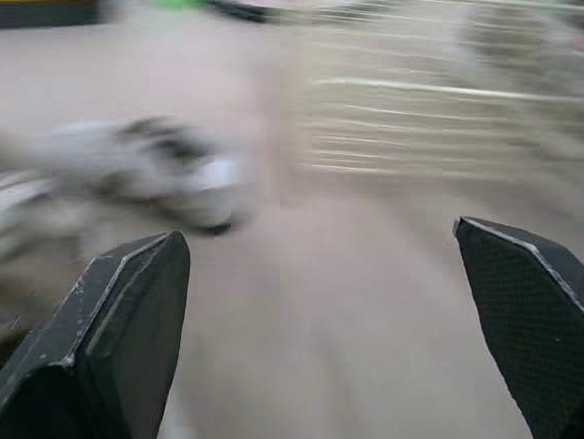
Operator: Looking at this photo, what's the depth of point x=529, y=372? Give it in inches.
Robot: 2.8
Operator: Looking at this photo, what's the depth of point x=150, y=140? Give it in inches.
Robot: 9.8
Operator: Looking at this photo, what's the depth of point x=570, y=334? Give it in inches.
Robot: 2.4
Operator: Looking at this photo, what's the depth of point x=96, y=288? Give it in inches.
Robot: 2.5
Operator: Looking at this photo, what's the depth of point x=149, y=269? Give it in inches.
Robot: 2.8
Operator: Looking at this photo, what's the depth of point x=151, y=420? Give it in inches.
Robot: 2.7
